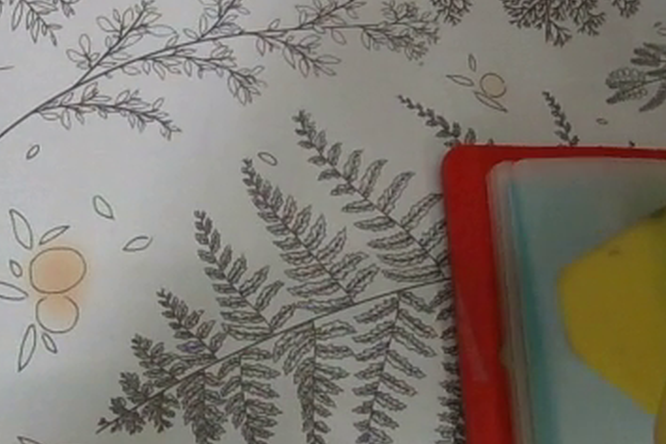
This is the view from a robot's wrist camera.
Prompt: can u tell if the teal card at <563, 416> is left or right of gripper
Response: right

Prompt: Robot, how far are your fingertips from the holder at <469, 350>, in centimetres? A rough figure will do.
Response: approximately 10 centimetres

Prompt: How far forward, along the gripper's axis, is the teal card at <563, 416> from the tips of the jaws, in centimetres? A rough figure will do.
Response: approximately 6 centimetres

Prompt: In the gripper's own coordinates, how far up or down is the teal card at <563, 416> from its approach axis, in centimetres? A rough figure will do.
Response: down 6 centimetres

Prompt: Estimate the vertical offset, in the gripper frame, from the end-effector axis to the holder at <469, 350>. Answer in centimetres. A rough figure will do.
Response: down 5 centimetres

